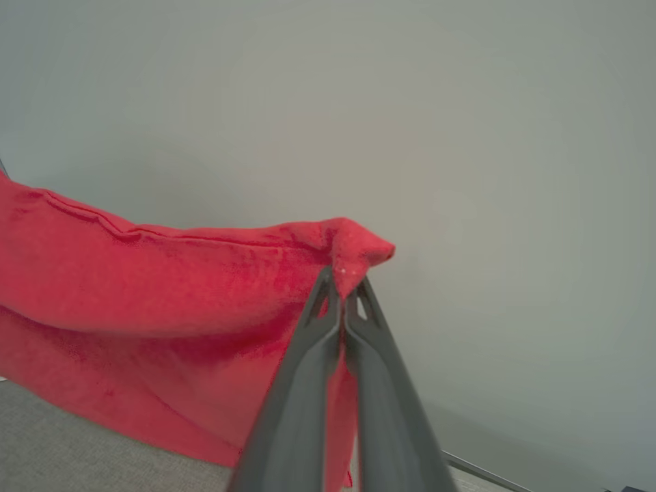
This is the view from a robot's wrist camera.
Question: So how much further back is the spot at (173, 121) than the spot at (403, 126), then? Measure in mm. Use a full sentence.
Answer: Along the viewing axis, the spot at (173, 121) lies beyond the spot at (403, 126) by 79 millimeters.

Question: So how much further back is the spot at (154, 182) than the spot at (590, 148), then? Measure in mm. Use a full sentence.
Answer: Along the viewing axis, the spot at (154, 182) lies beyond the spot at (590, 148) by 181 millimeters.

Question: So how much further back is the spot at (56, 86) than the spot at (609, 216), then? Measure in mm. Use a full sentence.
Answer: Along the viewing axis, the spot at (56, 86) lies beyond the spot at (609, 216) by 135 millimeters.

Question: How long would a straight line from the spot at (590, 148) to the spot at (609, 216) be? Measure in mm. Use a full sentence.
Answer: The Euclidean distance from the spot at (590, 148) to the spot at (609, 216) measures 61 millimeters.

